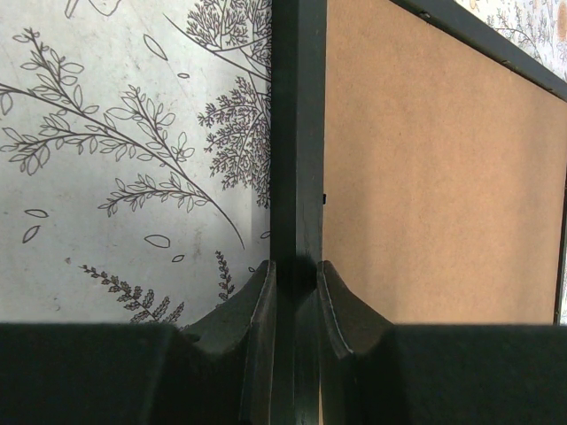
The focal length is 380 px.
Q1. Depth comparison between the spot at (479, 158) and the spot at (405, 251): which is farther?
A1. The spot at (479, 158)

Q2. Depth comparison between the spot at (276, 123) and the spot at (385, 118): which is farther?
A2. The spot at (385, 118)

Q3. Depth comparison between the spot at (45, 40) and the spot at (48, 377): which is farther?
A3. The spot at (45, 40)

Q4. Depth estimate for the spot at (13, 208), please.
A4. 0.098 metres

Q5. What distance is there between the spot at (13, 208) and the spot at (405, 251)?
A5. 0.176 metres

